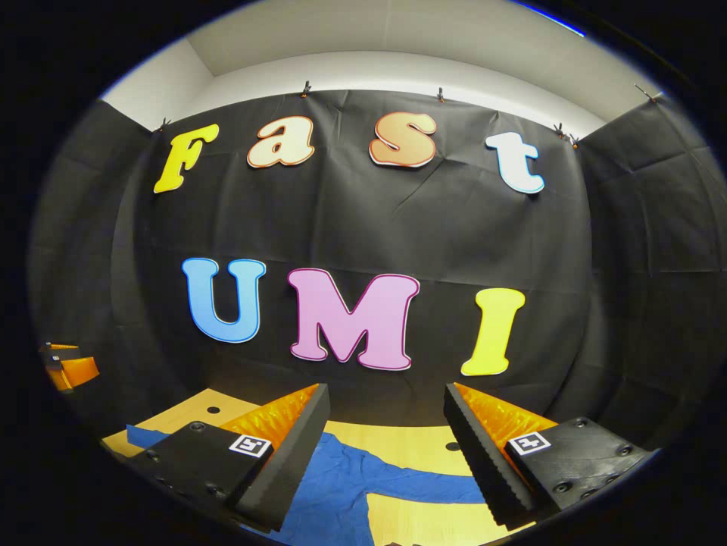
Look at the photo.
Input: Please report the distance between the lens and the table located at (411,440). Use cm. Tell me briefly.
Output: The z-distance from the camera to the table located at (411,440) is 58.3 cm.
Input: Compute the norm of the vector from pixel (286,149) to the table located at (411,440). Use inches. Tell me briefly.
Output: The distance of pixel (286,149) from the table located at (411,440) is about 42.1 in.
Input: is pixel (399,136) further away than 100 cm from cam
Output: no
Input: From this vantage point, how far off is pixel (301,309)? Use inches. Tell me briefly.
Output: The depth of pixel (301,309) is 24.9 in.
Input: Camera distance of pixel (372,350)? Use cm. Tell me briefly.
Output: The camera is separated from pixel (372,350) by 61.8 cm.
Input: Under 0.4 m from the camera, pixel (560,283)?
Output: no
